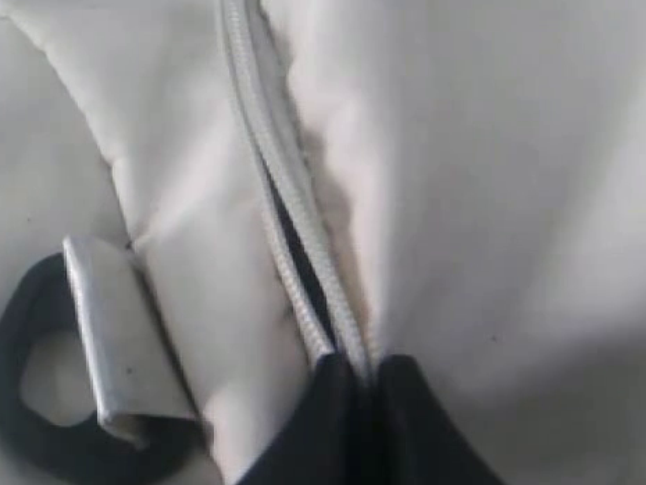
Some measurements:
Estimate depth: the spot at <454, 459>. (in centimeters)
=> 8 centimeters
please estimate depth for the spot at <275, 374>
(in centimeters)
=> 13 centimeters
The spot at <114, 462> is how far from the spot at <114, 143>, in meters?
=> 0.08 meters
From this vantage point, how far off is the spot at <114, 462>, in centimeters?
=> 14 centimeters
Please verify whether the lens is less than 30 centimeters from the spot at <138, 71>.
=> yes
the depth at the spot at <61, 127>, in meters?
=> 0.18 meters
